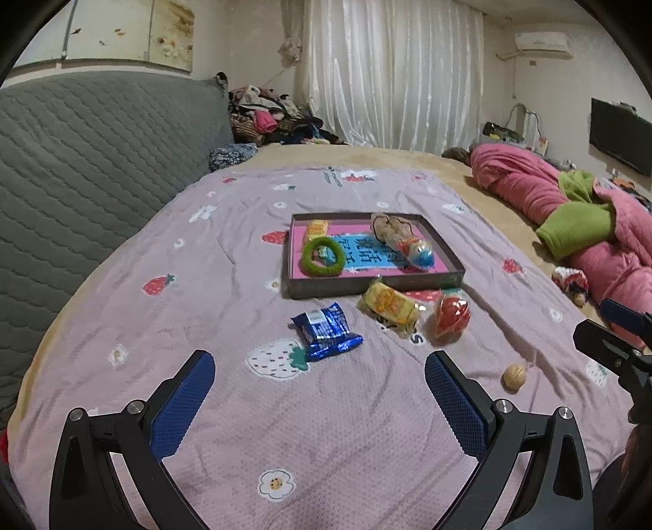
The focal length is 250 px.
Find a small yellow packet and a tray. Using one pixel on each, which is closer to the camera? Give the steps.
Small yellow packet: at (397, 308), depth ≈ 32.6 cm
Tray: at (447, 274), depth ≈ 38.8 cm
Compare the depths: 32.6 < 38.8
Closer to the camera: small yellow packet
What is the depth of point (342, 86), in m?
1.99
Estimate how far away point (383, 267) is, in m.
0.44
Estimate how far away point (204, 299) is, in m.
0.36
